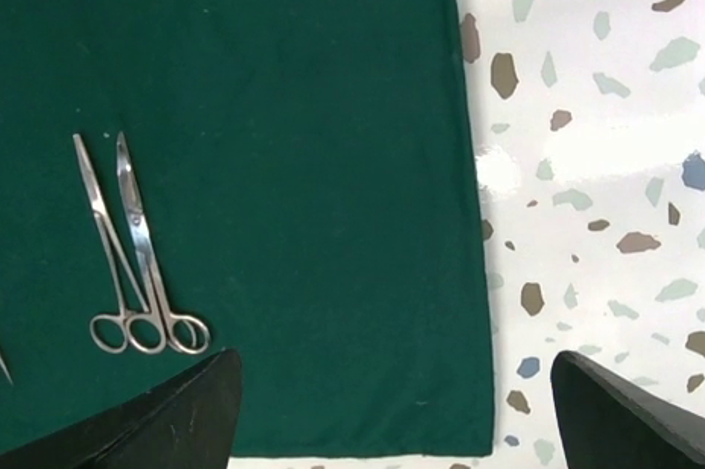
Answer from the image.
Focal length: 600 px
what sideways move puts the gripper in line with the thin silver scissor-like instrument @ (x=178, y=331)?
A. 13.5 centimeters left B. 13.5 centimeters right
A. 13.5 centimeters left
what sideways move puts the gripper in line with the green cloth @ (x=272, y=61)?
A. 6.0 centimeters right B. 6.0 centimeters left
B. 6.0 centimeters left
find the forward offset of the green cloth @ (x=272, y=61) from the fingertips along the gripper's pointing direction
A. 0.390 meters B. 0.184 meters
B. 0.184 meters
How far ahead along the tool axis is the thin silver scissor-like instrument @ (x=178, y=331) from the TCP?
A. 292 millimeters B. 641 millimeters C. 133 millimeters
C. 133 millimeters
